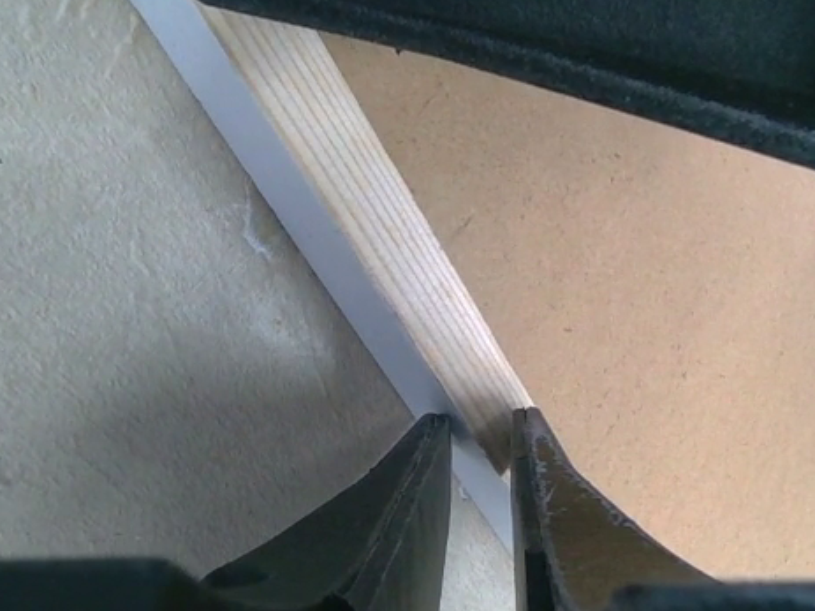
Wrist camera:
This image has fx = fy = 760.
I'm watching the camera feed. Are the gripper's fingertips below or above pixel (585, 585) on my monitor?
above
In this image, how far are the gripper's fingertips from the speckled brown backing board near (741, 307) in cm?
10.0
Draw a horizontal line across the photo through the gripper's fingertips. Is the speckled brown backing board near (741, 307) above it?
yes
